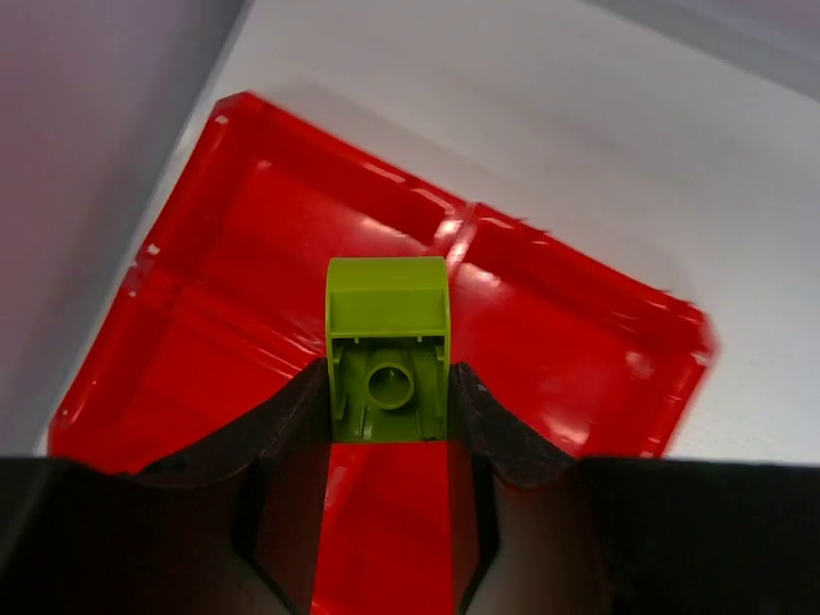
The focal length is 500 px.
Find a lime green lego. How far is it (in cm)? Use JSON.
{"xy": [388, 304], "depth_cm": 12.7}
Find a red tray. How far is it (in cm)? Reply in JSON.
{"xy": [593, 355], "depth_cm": 34.5}
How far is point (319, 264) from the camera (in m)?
0.351
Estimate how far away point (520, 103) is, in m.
0.359
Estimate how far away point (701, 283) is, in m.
0.350
